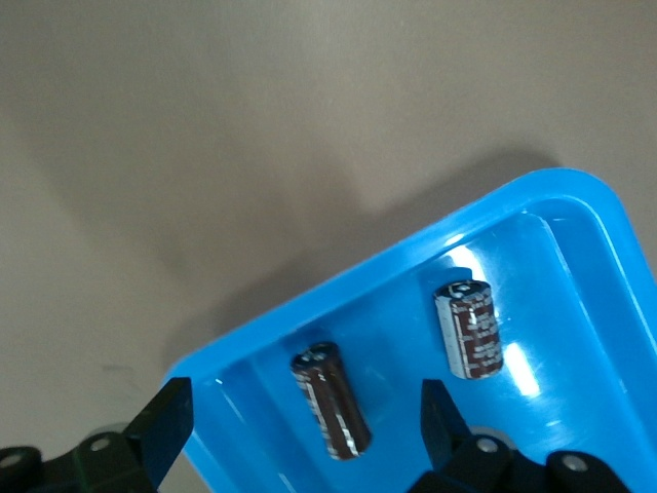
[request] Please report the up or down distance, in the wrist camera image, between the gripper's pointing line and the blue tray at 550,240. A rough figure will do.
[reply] Roughly 0.06 meters up.
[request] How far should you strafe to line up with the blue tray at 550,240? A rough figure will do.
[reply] About 0.13 meters to the right.
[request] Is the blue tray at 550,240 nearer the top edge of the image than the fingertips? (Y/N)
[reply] Y.
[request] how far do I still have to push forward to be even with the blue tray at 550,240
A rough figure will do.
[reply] The blue tray at 550,240 is 0.06 meters ahead.
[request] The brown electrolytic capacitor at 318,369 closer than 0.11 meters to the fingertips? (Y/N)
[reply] Y
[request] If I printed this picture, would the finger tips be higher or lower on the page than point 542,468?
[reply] The finger tips are higher in the picture.
